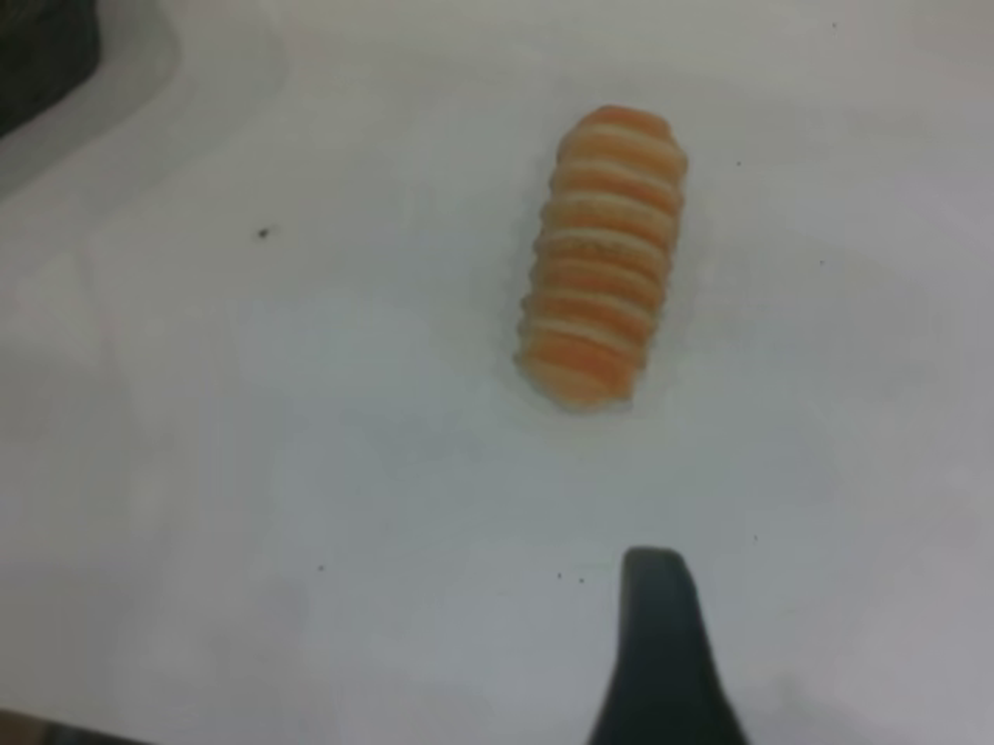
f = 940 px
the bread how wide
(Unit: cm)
6.3
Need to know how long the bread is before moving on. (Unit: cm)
14.9
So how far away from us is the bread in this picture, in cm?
42.1
